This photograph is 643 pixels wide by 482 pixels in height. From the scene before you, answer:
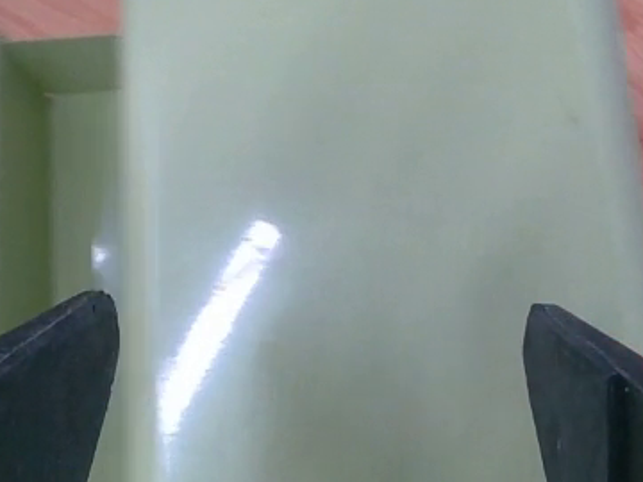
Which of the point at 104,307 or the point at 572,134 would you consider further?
the point at 572,134

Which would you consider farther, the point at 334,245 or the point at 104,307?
the point at 334,245

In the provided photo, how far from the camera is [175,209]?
220mm

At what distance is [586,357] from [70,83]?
266 millimetres

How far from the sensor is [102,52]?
294 mm

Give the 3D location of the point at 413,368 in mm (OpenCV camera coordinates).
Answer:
(25, 34, 204)

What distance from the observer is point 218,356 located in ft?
0.691

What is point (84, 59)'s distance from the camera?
0.974 ft

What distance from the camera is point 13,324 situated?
27.5cm

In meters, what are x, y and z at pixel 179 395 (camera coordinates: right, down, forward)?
(-0.038, 0.042, 0.210)

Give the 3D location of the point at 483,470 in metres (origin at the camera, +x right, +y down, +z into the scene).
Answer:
(0.042, 0.060, 0.199)

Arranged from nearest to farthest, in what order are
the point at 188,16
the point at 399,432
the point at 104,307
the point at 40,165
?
the point at 104,307 → the point at 399,432 → the point at 188,16 → the point at 40,165

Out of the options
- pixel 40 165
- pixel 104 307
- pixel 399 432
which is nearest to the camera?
pixel 104 307

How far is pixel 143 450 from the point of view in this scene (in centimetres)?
20.9

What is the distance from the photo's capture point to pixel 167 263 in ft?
0.712

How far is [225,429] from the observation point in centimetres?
20.7

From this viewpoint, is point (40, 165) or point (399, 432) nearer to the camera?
point (399, 432)

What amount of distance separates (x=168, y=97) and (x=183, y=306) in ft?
0.202

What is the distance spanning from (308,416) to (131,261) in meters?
0.068

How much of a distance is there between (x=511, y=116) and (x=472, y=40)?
2.5 centimetres

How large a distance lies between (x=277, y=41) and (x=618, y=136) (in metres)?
0.101

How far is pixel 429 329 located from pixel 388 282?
17 mm

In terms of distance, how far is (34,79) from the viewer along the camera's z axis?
0.307 meters
